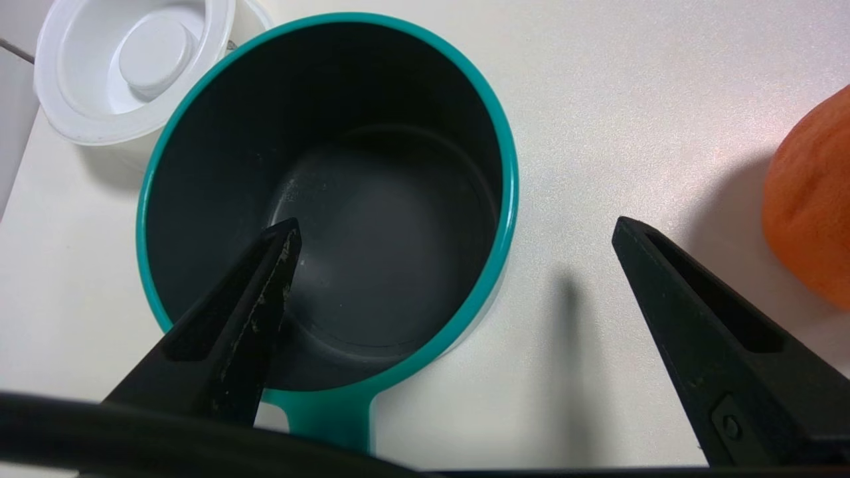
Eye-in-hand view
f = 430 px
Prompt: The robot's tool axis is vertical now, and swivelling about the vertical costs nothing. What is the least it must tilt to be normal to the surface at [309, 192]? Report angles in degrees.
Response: 1

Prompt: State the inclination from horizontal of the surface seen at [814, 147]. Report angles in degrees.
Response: 85

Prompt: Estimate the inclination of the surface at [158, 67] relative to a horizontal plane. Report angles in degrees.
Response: 2

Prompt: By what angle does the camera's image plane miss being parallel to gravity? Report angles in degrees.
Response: 73

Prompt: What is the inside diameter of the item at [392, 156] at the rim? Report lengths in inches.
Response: 4

